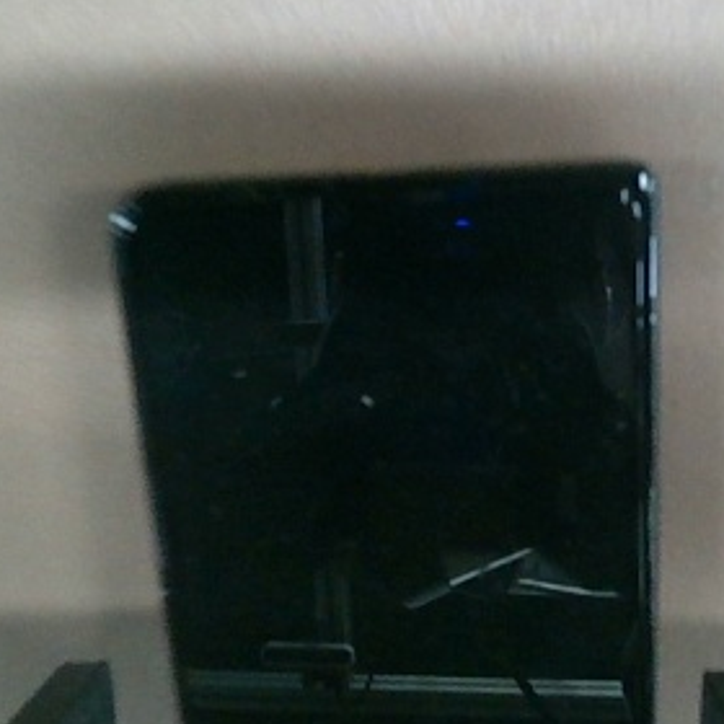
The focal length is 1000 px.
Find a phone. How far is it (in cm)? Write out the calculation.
Position in the image: (394, 383)
Edges: (161, 555), (652, 555)
Span in pixels = 652 − 161 = 491 px
Actual span ≈ 6.9 cm
Depth = focal length × actual span ÷ span in pixels = 1000 × 6.9 ÷ 491 = 14.1 cm
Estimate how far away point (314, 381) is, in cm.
13.2
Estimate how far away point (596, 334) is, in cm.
13.1
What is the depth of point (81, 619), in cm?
15.2
